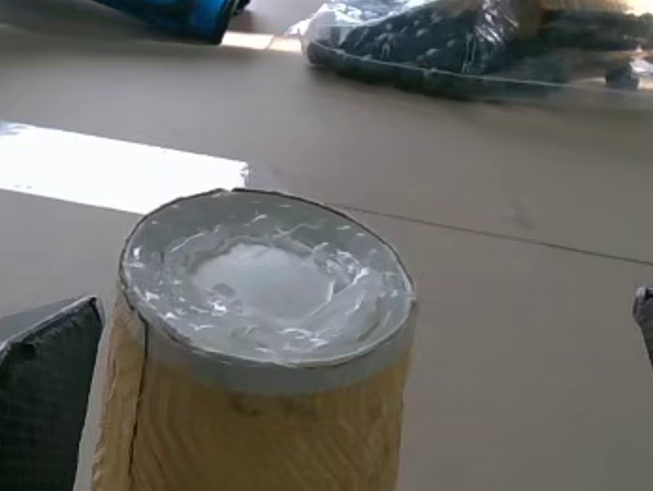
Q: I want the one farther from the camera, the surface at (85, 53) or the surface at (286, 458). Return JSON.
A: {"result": "surface at (85, 53)"}
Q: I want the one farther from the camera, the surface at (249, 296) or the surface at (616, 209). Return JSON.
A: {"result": "surface at (616, 209)"}
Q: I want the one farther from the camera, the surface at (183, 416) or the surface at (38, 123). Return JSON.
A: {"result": "surface at (38, 123)"}
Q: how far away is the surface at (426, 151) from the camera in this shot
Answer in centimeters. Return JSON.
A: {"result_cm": 33.0}
